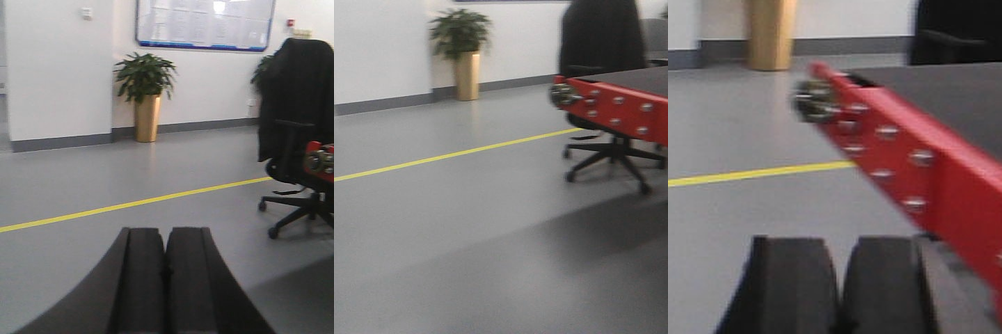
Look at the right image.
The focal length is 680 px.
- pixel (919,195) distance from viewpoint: 0.681 meters
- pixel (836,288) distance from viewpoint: 0.103 meters
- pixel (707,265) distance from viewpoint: 1.929 meters
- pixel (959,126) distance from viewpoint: 0.724 meters
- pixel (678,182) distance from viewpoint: 2.401 meters
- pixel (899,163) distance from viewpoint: 0.715 meters
